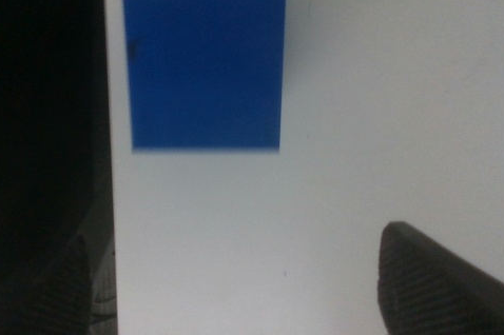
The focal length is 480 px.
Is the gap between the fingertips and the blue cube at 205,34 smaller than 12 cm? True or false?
true

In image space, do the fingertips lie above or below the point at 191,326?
above

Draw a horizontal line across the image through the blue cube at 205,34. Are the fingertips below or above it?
below

